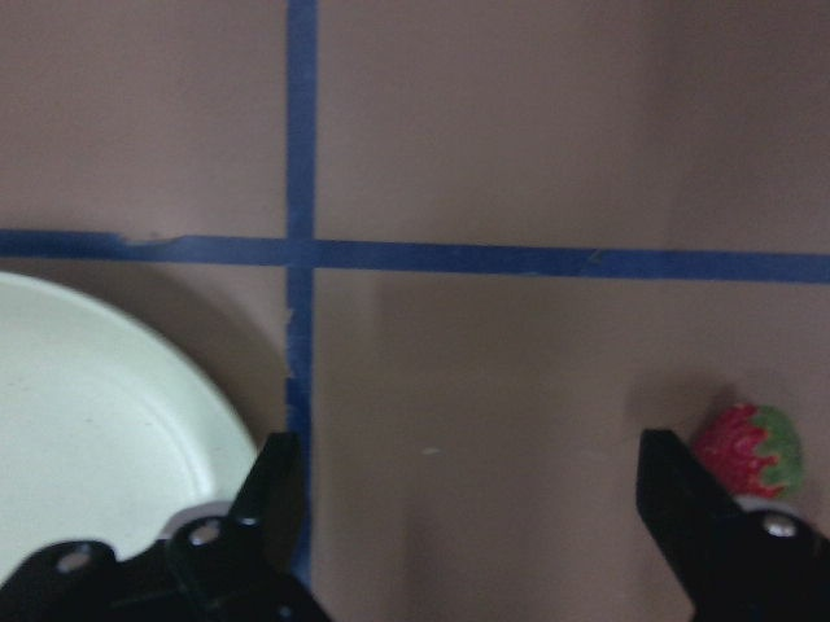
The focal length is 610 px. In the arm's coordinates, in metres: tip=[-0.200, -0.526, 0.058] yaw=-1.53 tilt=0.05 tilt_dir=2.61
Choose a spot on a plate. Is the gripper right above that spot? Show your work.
Plate: pixel (119, 437)
Where the gripper would land: (465, 375)
Offset right in the picture ≈ -0.127 m
Offset up in the picture ≈ -0.022 m
Picture right, in the arm's axes = (cos(yaw), sin(yaw)) = (cos(-1.53), sin(-1.53)) = (0.041, -0.999)
Picture up, in the arm's axes = (-sin(yaw), cos(yaw)) = (0.999, 0.041)
Move = offset right × picture right + offset up × picture up = -0.127 × (0.041, -0.999) + (-0.022) × (0.999, 0.041) = (-0.027, 0.126) m
Target = tip + move = (-0.200, -0.526) + (-0.027, 0.126) = (-0.227, -0.400) m
Length of the move = √((-0.027)² + 0.126²) = 0.129 m
Lined up (within 0.02 m)? 0.129 ≥ 0.02, so no
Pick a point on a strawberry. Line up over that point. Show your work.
Strawberry: pixel (750, 447)
Where the gripper would land: (465, 375)
Offset right in the picture ≈ 0.089 m
Offset up in the picture ≈ -0.016 m
Picture right, in the arm's axes = (cos(yaw), sin(yaw)) = (cos(-1.53), sin(-1.53)) = (0.041, -0.999)
Picture up, in the arm's axes = (-sin(yaw), cos(yaw)) = (0.999, 0.041)
Move = offset right × picture right + offset up × picture up = 0.089 × (0.041, -0.999) + (-0.016) × (0.999, 0.041) = (-0.012, -0.090) m
Target = tip + move = (-0.200, -0.526) + (-0.012, -0.090) = (-0.212, -0.616) m
Length of the move = √((-0.012)² + (-0.090)²) = 0.091 m
Lined up before moving (within 0.02 m)? 0.091 ≥ 0.02, so no
